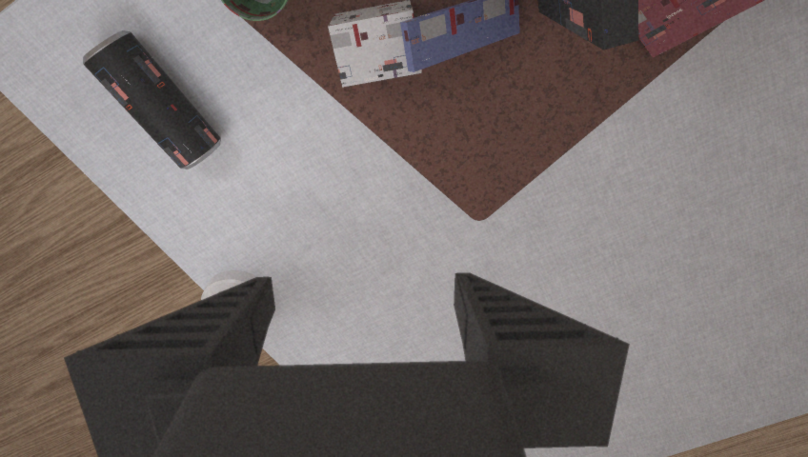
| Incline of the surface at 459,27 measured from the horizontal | 34 deg |
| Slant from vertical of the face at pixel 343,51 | 90 deg |
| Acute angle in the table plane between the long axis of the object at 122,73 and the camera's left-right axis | 59 deg |
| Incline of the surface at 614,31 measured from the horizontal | 0 deg |
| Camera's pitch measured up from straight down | 32 deg |
